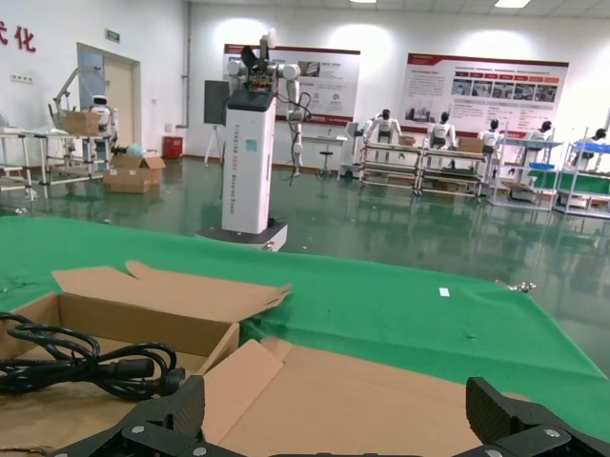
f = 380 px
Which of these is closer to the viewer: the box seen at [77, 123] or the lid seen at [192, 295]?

The lid

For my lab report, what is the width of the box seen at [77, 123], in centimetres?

30.1 centimetres

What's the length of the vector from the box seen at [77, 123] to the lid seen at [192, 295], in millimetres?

5268 millimetres

